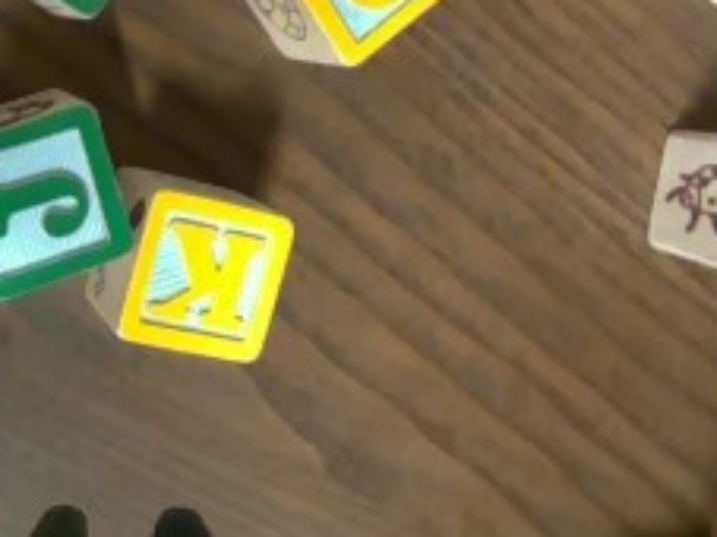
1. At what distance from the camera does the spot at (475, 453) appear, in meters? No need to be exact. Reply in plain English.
Measured from the camera, the spot at (475, 453) is 0.28 m away.
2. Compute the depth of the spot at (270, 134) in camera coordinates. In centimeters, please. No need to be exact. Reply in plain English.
In camera coordinates, the spot at (270, 134) has a depth of 23 cm.
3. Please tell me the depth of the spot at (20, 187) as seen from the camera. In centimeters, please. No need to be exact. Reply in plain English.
In camera coordinates, the spot at (20, 187) has a depth of 18 cm.
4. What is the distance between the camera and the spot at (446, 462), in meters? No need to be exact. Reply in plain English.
The distance between the lens and the spot at (446, 462) is 0.27 m.
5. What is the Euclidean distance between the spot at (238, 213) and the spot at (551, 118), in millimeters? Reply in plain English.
A straight line from the spot at (238, 213) to the spot at (551, 118) would be 96 mm long.
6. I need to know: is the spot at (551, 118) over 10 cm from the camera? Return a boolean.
True
